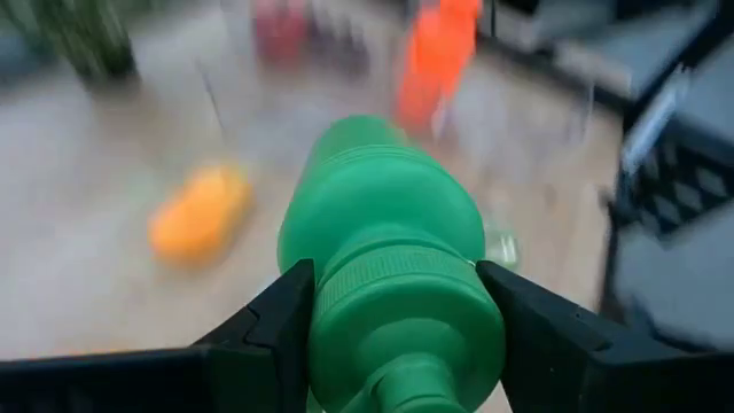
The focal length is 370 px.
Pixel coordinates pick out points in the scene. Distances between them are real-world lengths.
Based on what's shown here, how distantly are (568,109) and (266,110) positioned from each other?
50.7 cm

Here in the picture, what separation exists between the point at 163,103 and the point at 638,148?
71.0 cm

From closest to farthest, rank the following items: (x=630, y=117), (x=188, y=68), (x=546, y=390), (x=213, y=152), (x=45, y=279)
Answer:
(x=546, y=390)
(x=45, y=279)
(x=213, y=152)
(x=188, y=68)
(x=630, y=117)

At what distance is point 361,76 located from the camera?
57.8 centimetres

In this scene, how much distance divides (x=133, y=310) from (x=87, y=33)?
27.0 cm

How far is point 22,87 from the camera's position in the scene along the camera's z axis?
46.4cm

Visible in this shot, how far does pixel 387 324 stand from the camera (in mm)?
78

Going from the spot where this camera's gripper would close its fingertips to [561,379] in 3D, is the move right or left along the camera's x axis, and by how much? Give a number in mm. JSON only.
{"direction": "right", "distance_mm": 24}

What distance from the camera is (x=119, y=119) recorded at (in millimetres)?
463

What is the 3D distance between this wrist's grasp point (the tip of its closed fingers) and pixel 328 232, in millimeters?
26

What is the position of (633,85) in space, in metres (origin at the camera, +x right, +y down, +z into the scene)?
(0.459, -0.217, 0.640)

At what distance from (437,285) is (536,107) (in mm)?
646

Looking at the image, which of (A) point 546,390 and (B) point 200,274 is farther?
(B) point 200,274

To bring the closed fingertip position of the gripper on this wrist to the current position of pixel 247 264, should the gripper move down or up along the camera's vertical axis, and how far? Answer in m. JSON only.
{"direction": "down", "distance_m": 0.038}

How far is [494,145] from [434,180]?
18.76 inches

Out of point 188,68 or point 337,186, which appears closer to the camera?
point 337,186

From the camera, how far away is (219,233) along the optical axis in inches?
14.27

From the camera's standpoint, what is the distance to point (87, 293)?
345 millimetres

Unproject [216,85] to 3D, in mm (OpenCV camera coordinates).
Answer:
(-218, -177, 524)

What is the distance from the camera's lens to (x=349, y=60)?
22.24 inches

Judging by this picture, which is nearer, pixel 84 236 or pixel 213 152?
pixel 84 236

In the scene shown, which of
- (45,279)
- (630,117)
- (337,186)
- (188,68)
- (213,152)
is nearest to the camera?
(337,186)

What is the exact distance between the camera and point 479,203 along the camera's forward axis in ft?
1.604

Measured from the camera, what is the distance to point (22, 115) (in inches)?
17.39

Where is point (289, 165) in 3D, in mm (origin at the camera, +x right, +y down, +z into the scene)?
(-101, -56, 469)

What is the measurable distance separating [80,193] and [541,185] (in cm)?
57.4

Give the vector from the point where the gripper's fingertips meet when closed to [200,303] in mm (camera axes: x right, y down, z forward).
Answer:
(-175, 71, 248)
